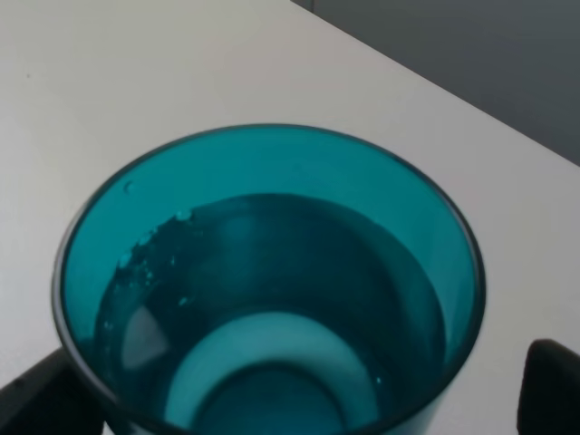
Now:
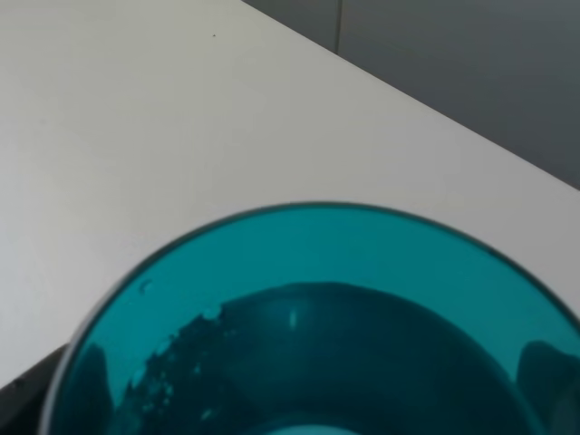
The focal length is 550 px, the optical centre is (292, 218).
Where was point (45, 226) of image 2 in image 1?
[37, 170]
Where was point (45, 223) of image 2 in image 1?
[37, 167]
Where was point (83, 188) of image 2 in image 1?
[70, 136]
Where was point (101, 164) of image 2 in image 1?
[86, 114]
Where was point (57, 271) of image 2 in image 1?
[50, 209]
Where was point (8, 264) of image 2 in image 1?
[5, 203]
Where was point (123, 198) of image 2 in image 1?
[108, 145]
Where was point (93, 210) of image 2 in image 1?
[80, 156]
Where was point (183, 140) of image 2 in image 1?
[162, 91]
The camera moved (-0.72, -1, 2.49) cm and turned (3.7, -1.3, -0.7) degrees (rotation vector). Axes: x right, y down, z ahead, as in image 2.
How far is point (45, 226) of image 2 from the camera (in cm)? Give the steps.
Match in image 1: (37, 170)
Lens distortion: small
With the camera's turn undone = (37, 170) rotated by (-3.7, 1.3, 0.7) degrees = (53, 203)
Shift in y = 203 - 226 = -23 px
Pixels from centre = 203 - 218 = -15 px
Depth = (focal length * move down - pixels from centre * move ahead) / shift = (550 * (-1) - (-15) * 2.49) / (-23) = (-550 - (-37.35)) / (-23) = -512.65 / (-23) = 22.3 cm
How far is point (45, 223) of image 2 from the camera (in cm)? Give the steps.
Match in image 1: (37, 167)
Lens distortion: small
With the camera's turn undone = (37, 167) rotated by (-3.7, 1.3, 0.7) degrees = (53, 200)
Shift in y = 200 - 223 = -23 px
Pixels from centre = 200 - 218 = -18 px
Depth = (focal length * move down - pixels from centre * move ahead) / shift = (550 * (-1) - (-18) * 2.49) / (-23) = (-550 - (-44.82)) / (-23) = -505.18 / (-23) = 22.0 cm
